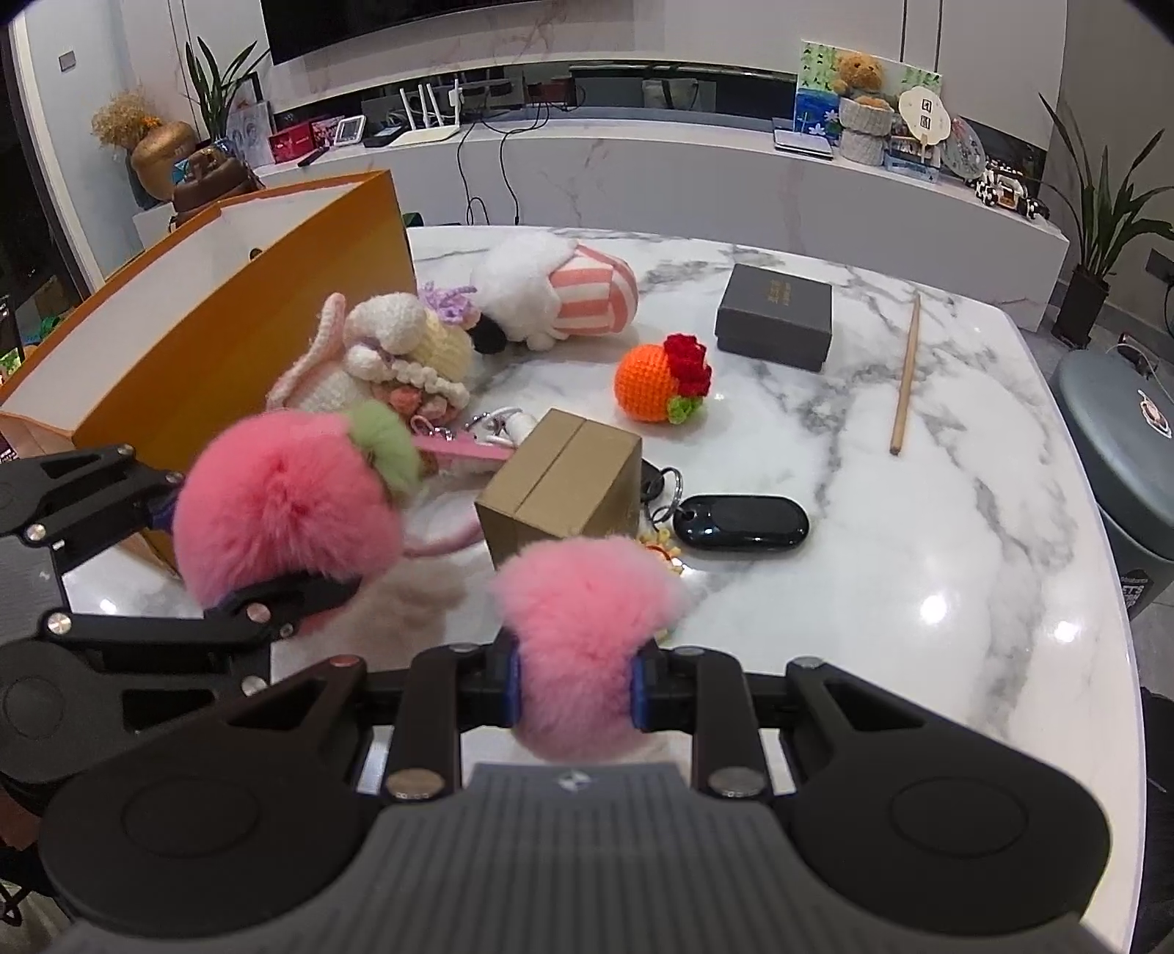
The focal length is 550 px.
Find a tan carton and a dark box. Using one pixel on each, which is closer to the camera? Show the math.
Tan carton: pixel (560, 483), depth ≈ 20.4 cm
Dark box: pixel (775, 315), depth ≈ 31.8 cm
Compare the depths: 20.4 < 31.8
Closer: tan carton
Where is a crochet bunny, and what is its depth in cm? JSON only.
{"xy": [366, 366], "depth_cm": 26.1}
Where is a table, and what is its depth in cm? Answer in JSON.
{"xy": [954, 557], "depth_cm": 23.4}
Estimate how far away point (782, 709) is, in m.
0.086
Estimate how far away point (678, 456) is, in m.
0.290
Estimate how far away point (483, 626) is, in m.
0.232
